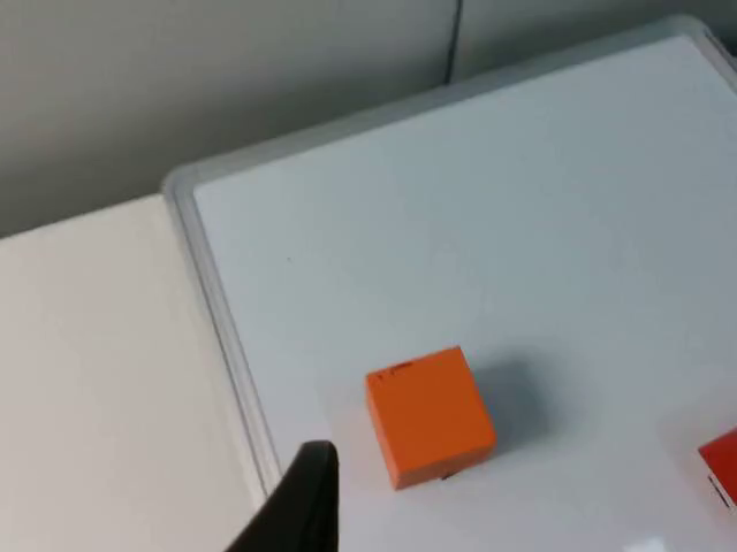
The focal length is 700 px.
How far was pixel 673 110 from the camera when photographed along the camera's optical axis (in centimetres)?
47.7

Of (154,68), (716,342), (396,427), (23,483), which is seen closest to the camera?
(396,427)

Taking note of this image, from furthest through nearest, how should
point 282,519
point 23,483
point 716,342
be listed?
point 716,342, point 23,483, point 282,519

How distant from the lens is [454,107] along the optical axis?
1.575ft

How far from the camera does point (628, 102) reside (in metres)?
0.481

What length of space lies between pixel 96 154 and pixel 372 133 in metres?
0.185

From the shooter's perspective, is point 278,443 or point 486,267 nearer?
point 278,443

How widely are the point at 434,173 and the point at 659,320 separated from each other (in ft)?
0.533

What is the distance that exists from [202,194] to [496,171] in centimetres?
18.9

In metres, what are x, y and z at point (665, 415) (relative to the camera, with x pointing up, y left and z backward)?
(-0.068, -0.158, -0.383)

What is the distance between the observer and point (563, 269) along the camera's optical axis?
423 mm

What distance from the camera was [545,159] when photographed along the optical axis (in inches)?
18.11

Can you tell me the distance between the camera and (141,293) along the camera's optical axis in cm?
42.6

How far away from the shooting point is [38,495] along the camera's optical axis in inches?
14.70

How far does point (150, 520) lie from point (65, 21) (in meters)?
0.269

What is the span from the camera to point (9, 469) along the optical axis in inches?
14.93

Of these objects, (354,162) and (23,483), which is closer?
(23,483)

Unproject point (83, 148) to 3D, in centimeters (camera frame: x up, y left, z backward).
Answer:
(9.2, 19.0, -46.8)

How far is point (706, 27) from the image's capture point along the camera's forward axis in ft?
1.672

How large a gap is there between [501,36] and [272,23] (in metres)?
0.169

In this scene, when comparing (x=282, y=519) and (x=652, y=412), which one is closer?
(x=282, y=519)

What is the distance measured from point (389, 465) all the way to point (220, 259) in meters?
0.167

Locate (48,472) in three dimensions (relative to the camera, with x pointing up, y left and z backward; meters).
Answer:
(-0.098, 0.172, -0.379)
